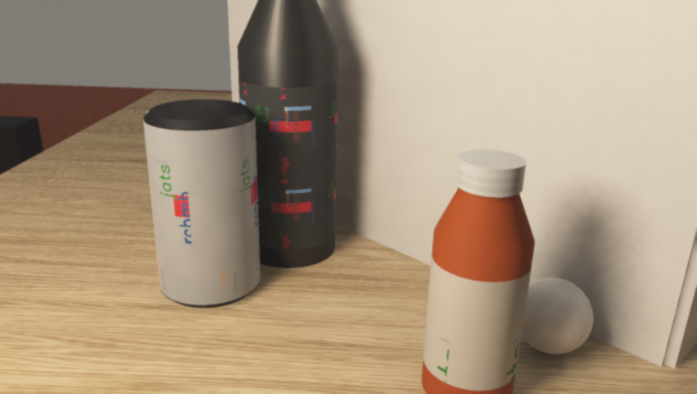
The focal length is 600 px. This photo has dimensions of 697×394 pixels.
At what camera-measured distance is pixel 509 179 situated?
0.261 metres

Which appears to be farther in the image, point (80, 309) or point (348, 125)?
point (348, 125)

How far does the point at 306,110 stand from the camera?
0.396 m

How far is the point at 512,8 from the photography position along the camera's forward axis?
350mm

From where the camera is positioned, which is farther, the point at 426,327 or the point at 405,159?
the point at 405,159

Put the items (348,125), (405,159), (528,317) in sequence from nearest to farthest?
(528,317) → (405,159) → (348,125)

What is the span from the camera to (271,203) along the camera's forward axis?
418 millimetres

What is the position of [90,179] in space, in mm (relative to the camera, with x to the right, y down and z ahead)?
(-259, -18, 601)

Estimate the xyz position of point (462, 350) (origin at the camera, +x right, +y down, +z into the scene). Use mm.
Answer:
(54, 73, 284)

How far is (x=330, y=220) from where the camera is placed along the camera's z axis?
44.3 cm

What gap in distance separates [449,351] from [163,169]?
0.623 feet

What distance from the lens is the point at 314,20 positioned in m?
0.390

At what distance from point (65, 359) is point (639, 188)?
1.067ft

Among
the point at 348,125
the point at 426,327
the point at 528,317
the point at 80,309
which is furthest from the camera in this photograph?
the point at 348,125

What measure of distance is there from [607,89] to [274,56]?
19.8cm

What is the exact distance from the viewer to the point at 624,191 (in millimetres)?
328

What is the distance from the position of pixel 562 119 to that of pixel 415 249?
6.09 inches

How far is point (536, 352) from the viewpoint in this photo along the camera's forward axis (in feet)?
1.134

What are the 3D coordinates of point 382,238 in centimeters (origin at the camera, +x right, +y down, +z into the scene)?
(2.7, 3.3, 47.4)

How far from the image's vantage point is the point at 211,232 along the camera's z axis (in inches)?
14.15

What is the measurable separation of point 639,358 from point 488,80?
185mm
